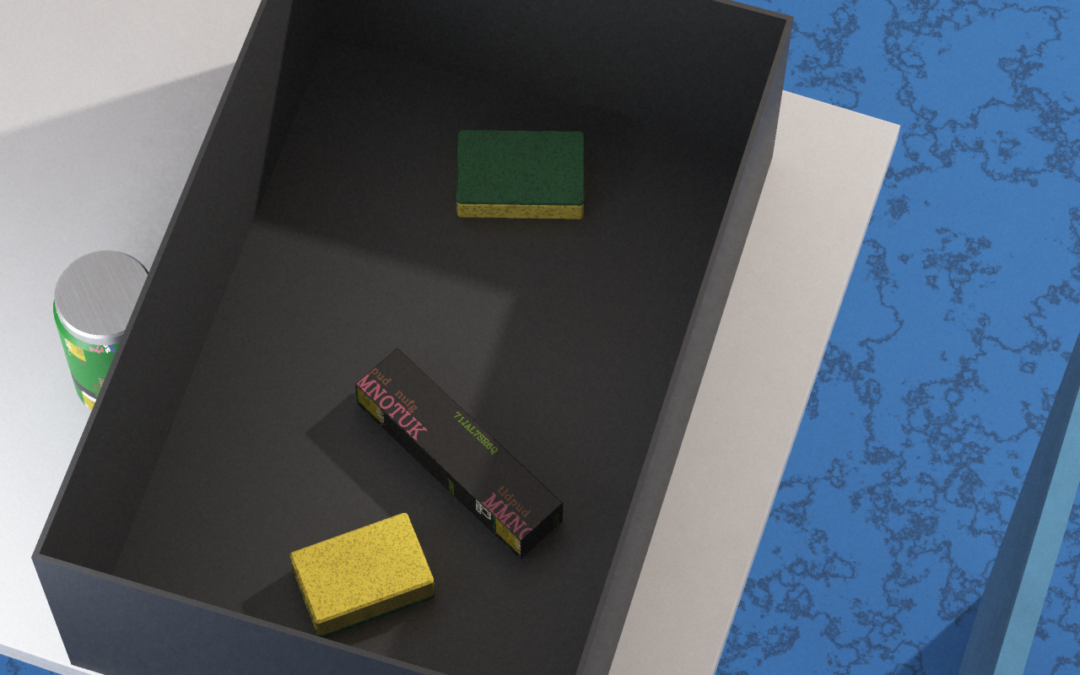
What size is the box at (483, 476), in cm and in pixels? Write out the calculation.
True size ~ 19.5 cm
Endpoints: (370, 370), (546, 535)
Apparent size = sqrt((546 - 370)**2 + (535 - 370)**2) = 241 px
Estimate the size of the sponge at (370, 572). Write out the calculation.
True size ~ 9.9 cm
Endpoints: (302, 597), (423, 553)
Apparent size = sqrt((423 - 302)**2 + (597 - 553)**2) = 129 px
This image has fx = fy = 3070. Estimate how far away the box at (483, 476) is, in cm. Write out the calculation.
Distance = focal length * true size / apparent size = 3070 * 19.5 / 241 = 248.4 cm
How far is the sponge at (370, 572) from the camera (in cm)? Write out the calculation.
Distance = focal length * true size / apparent size = 3070 * 9.9 / 129 = 235.6 cm
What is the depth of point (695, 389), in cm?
245.5
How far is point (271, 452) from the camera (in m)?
2.459
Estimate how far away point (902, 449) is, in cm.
349.9
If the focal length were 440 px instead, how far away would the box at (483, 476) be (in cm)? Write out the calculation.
Distance = focal length * true size / apparent size = 440 * 19.5 / 241 = 35.6 cm
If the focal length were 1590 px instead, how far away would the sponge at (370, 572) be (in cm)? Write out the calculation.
Distance = focal length * true size / apparent size = 1590 * 9.9 / 129 = 122.0 cm
